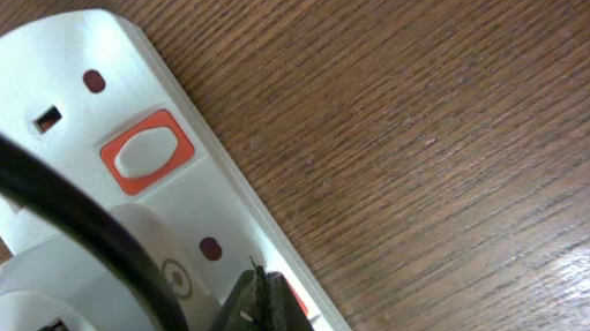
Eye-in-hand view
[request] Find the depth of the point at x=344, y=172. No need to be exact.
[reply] 12 cm
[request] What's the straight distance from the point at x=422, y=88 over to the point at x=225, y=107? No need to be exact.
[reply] 6 cm
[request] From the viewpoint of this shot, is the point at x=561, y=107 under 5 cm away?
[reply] No
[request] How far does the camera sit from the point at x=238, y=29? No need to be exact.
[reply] 12 cm
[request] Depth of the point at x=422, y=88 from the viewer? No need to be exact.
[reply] 11 cm
